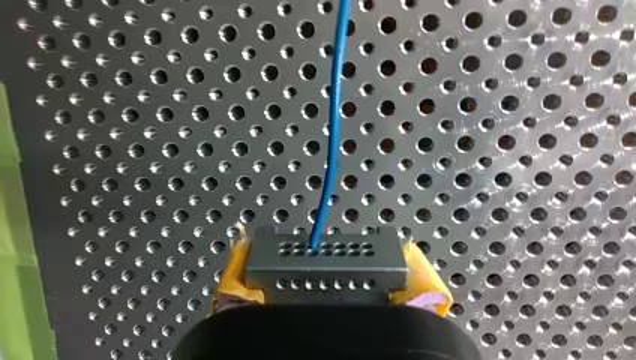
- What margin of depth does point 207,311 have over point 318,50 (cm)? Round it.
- I'd say 6 centimetres.
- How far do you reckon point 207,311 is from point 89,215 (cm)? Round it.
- approx 9 centimetres
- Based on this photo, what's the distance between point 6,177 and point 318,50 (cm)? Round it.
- Looks like 20 centimetres.
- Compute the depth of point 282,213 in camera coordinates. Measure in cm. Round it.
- Its depth is about 26 centimetres.
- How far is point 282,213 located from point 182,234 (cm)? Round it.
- 6 centimetres or so.
